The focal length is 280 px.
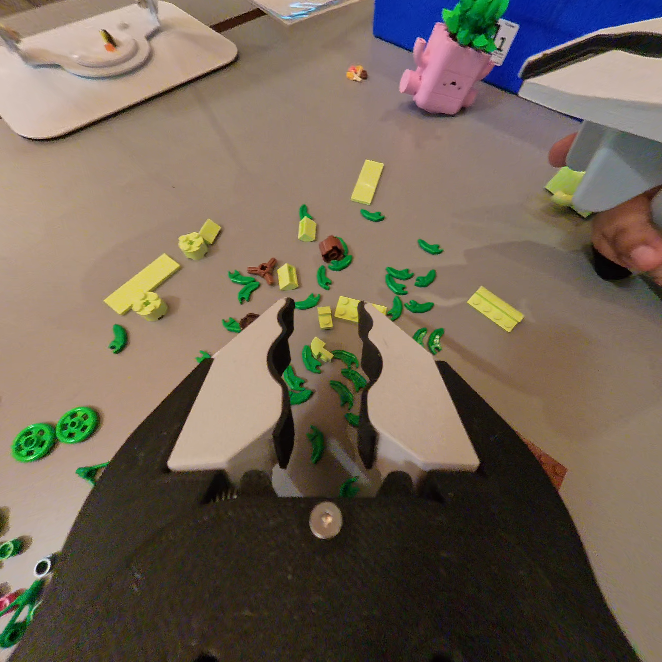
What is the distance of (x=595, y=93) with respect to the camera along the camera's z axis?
10.4cm

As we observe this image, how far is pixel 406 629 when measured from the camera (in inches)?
1.53

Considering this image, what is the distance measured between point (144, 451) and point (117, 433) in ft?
0.375

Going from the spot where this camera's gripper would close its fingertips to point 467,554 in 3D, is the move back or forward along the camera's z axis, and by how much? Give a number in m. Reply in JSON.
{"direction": "back", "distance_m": 0.107}

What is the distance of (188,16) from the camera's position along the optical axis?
32.0 centimetres

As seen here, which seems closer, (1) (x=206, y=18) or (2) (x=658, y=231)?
(2) (x=658, y=231)

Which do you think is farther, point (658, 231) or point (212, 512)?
point (658, 231)

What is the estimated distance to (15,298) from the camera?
179 millimetres

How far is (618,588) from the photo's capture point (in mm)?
131

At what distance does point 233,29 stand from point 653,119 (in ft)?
1.374

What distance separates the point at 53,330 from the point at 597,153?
1.003ft

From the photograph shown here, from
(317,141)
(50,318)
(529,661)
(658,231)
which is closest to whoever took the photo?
(529,661)

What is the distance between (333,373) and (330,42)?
385mm

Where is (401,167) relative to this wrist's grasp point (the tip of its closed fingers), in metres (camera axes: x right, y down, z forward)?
(0.062, -0.127, 0.089)

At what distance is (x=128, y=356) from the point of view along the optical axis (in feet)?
0.548

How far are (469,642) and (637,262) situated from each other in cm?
20.4

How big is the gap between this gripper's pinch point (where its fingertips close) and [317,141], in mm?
184

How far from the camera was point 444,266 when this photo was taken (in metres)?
0.202

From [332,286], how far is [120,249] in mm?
153

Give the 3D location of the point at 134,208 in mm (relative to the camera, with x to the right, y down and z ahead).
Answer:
(-150, -93, 212)

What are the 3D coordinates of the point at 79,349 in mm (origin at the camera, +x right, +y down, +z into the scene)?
(-152, 11, 168)

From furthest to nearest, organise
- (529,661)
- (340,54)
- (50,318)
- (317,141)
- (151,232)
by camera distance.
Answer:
1. (340,54)
2. (317,141)
3. (151,232)
4. (50,318)
5. (529,661)

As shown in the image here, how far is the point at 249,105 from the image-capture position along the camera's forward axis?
267mm

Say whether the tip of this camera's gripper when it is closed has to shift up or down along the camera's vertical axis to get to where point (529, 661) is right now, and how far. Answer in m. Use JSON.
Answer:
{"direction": "down", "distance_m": 0.058}

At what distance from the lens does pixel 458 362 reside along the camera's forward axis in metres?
0.173

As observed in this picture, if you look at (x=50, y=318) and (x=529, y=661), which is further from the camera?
(x=50, y=318)

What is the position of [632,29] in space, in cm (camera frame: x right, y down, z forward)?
(11.5, -11.5, 10.6)
